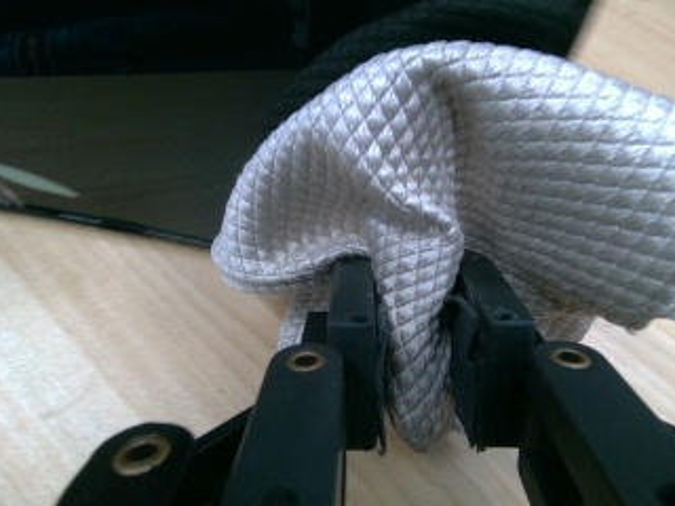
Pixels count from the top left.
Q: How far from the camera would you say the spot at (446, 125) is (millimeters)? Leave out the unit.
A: 78
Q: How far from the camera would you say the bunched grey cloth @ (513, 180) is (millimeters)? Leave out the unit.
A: 79
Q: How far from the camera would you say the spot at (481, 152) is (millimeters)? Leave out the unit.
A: 79
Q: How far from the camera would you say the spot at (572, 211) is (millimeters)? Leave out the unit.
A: 75
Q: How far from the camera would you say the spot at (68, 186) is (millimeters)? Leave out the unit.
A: 128
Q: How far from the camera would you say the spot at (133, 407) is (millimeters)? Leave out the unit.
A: 116
